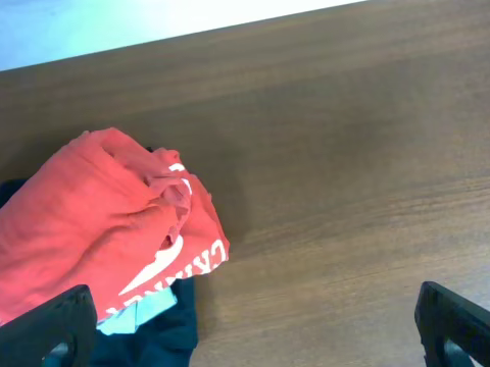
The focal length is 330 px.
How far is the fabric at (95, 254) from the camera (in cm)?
37.1
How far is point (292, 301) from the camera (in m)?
0.449
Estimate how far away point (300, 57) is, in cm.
58.7
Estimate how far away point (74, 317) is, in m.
0.085
